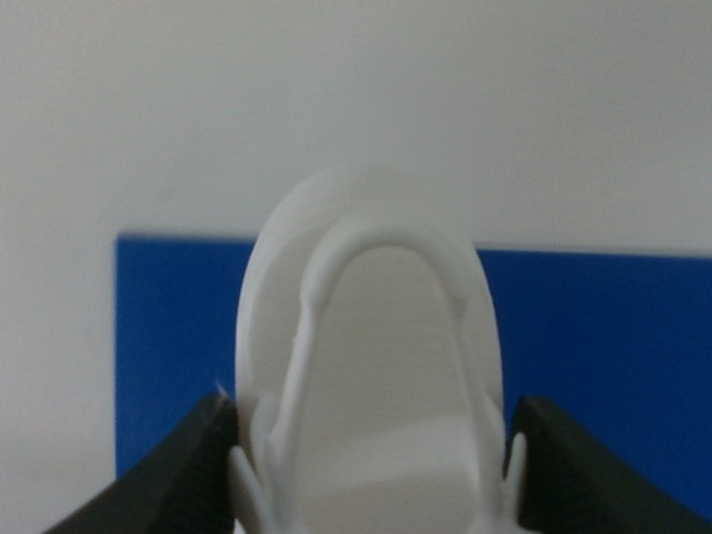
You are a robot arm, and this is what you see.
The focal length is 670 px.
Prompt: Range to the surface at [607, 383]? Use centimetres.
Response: It's about 16.9 centimetres away.

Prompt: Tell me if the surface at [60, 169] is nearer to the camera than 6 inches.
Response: no

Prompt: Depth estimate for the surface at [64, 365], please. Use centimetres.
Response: It's roughly 19.0 centimetres from the lens.

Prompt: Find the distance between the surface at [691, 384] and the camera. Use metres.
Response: Close to 0.166 metres.

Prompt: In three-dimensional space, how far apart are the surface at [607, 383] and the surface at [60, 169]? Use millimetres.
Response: Somewhere around 157 millimetres.

